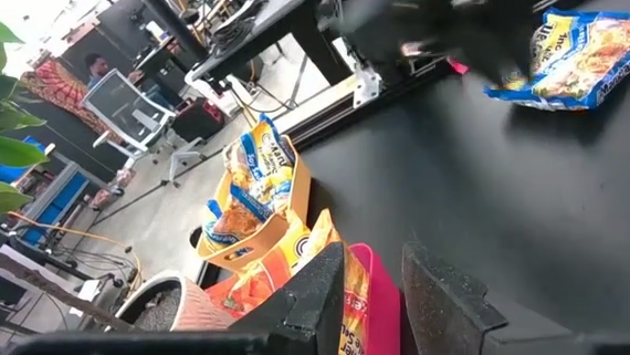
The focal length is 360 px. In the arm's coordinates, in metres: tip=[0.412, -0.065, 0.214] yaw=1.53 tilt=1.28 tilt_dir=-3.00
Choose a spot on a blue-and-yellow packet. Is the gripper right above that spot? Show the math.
Blue-and-yellow packet: at (587, 42)
Where the gripper would land: below the image
Error right in the image ≈ 0.190 m
Error up in the image ≈ 0.309 m
Image right, in the arm's axes = (cos(yaw), sin(yaw)) = (cos(1.53), sin(1.53)) = (0.041, 0.999)
Image up, in the arm's axes = (-sin(yaw), cos(yaw)) = (-0.999, 0.041)
Move = error right · image right + error up · image up = 0.190 · (0.041, 0.999) + 0.309 · (-0.999, 0.041) = (-0.301, 0.202) m
Target = tip + move = (0.412, -0.065) + (-0.301, 0.202) = (0.111, 0.137) m
Length of the move = √((-0.301)² + 0.202²) = 0.362 m
Lined up (within 0.02 m)? 0.362 ≥ 0.02, so no
